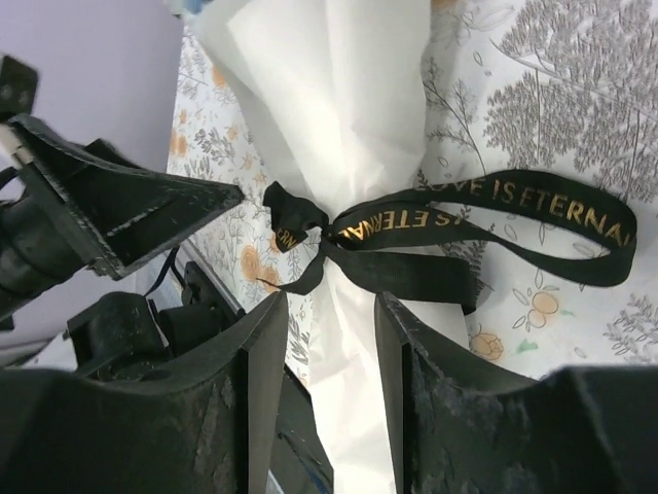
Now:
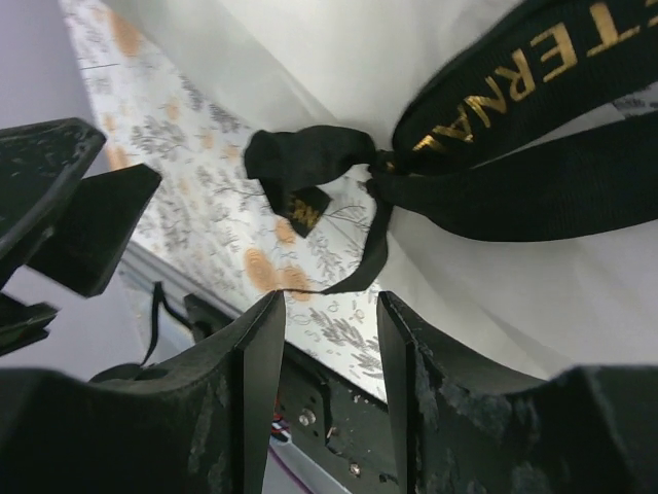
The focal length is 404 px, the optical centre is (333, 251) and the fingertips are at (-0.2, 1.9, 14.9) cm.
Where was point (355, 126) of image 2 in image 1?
[322, 208]
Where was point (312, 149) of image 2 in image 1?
[299, 213]
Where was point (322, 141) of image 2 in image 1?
[304, 209]
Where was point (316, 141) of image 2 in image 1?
[301, 207]
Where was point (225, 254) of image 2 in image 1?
[231, 243]
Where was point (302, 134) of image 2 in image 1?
[297, 199]
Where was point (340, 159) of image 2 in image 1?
[309, 222]
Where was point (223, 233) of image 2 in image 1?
[235, 227]
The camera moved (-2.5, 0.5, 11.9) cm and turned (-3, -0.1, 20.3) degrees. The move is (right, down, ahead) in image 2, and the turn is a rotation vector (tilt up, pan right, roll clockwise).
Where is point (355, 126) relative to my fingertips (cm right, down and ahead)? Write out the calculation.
Match in image 1: (322, 208)
Lens distortion: small
With the camera's turn undone = (322, 208) rotated by (3, 0.1, -20.3) degrees = (305, 193)
Shift in y = 193 - 126 = 67 px
Pixels from centre = 193 - 251 = -58 px
Depth = (focal length * move down - pixels from centre * move ahead) / shift = (404 * 0.5 - (-58) * 11.9) / 67 = (202 - (-690.2)) / 67 = 892.2 / 67 = 13.3 cm
Right of the camera = (x - centre x) * depth / focal length = (355 - 333) * 13.3 / 404 = 0.7 cm
Down from the camera = (y - centre y) * depth / focal length = (126 - 251) * 13.3 / 404 = -4.1 cm
Offset = (right, down, depth) - fingertips = (0.7, -4.1, 13.3) - (-0.2, 1.9, 14.9) = (0.9, -6.0, -1.6) cm
Between the fingers? no
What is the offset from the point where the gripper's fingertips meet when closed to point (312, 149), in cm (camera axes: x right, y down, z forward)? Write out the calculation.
Match in image 1: (299, 213)
Lens distortion: small
With the camera's turn undone = (299, 213) rotated by (3, 0.1, -20.3) degrees = (285, 206)
Shift in y = 206 - 149 = 57 px
Pixels from centre = 206 - 251 = -45 px
Depth = (focal length * move down - pixels from centre * move ahead) / shift = (404 * 0.5 - (-45) * 11.9) / 57 = (202 - (-535.5)) / 57 = 737.5 / 57 = 12.9 cm
Right of the camera = (x - centre x) * depth / focal length = (312 - 333) * 12.9 / 404 = -0.7 cm
Down from the camera = (y - centre y) * depth / focal length = (149 - 251) * 12.9 / 404 = -3.3 cm
Offset = (right, down, depth) - fingertips = (-0.7, -3.3, 12.9) - (-0.2, 1.9, 14.9) = (-0.5, -5.2, -2.0) cm
Between the fingers? no
